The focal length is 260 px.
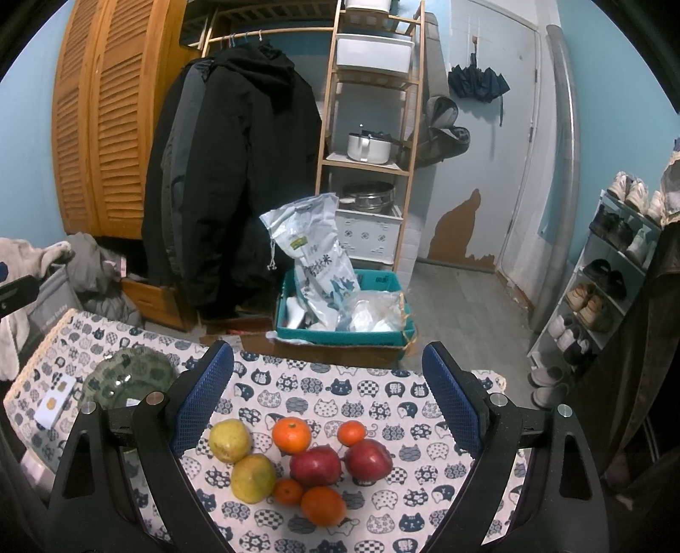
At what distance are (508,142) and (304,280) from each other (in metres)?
1.606

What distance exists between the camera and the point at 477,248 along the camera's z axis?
1.652 metres

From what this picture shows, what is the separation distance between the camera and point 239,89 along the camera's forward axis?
1.739 feet

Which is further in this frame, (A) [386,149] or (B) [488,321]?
(B) [488,321]

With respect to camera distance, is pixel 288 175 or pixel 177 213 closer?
pixel 177 213

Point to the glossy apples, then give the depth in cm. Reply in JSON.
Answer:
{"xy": [368, 458], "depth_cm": 30.3}

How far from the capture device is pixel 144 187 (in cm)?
66.6

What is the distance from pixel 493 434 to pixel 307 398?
1.423 feet

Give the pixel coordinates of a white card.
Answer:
[53,404]

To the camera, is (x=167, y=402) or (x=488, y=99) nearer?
(x=167, y=402)

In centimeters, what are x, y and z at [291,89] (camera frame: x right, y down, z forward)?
(-12.3, -61.0, 70.3)

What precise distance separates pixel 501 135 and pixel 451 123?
0.941 meters

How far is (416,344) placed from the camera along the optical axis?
1.113 metres

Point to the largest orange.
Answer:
(323, 505)

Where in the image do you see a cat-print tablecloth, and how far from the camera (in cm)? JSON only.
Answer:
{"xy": [383, 396], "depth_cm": 45.0}

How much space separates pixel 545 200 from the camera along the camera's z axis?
1198mm

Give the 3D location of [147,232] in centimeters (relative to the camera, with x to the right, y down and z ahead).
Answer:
(-56.0, -13.1, 66.3)

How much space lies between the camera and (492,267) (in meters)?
1.708

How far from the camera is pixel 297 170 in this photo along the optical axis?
74.7 cm

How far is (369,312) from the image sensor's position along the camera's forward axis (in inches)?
26.50

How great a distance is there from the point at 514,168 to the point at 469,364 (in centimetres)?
130.1

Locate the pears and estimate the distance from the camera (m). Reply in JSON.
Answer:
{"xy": [230, 440], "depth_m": 0.290}

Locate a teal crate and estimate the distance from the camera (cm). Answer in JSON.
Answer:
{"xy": [344, 336], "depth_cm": 62.2}
